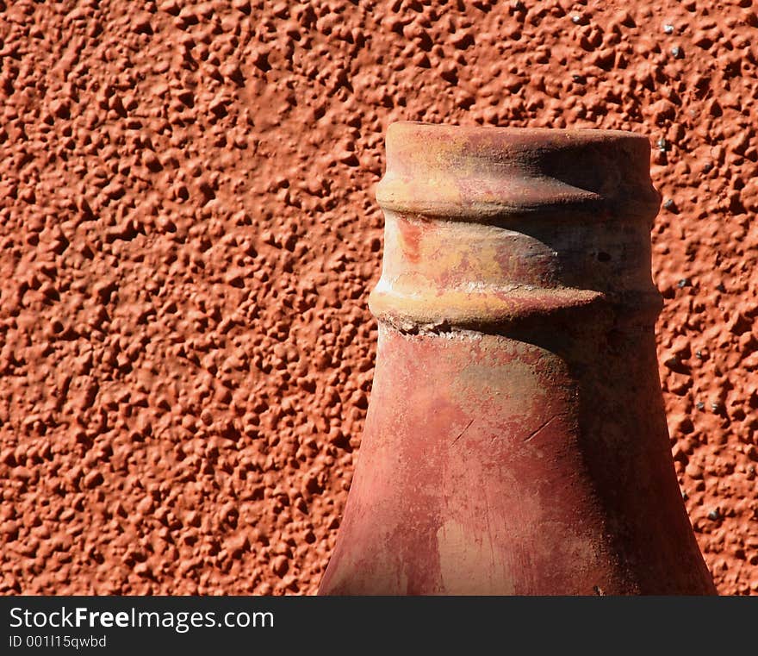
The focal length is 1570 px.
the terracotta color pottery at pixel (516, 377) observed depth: 1083 mm
